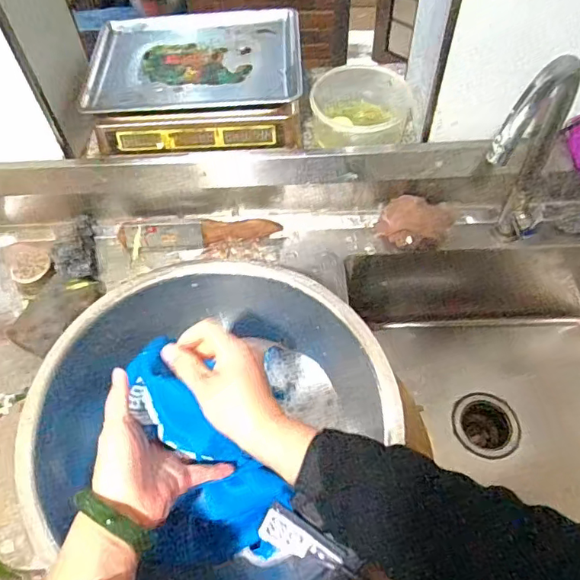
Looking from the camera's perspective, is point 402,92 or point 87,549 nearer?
point 87,549

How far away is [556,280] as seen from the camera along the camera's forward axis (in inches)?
40.91

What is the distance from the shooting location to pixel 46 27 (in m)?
0.708

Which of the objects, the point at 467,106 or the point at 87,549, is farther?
the point at 467,106

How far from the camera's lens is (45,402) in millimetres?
536

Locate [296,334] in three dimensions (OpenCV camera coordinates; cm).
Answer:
(0.7, 5.7, 66.5)

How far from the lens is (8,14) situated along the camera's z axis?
619mm

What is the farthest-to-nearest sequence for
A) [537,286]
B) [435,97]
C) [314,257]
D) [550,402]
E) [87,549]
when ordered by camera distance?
[550,402] → [537,286] → [314,257] → [435,97] → [87,549]

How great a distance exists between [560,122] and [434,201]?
22.5 cm

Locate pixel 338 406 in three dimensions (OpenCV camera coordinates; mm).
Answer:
(58, 141, 633)

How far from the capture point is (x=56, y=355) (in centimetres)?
55.5

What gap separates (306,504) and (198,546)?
0.203m

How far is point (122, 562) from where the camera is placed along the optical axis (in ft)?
1.268

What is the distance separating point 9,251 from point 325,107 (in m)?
0.591

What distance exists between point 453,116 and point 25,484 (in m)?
0.715

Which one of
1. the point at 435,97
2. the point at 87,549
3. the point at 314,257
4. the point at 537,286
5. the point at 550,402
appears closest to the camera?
the point at 87,549

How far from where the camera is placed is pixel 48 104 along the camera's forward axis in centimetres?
72.5

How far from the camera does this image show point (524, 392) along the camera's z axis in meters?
1.065

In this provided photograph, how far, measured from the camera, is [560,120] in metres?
0.642

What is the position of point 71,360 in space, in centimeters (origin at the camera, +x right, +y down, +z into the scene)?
(-24.4, 7.8, 56.6)

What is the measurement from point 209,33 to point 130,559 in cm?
78.9

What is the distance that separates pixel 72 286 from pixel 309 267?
1.191 ft

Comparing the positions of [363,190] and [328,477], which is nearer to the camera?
[328,477]
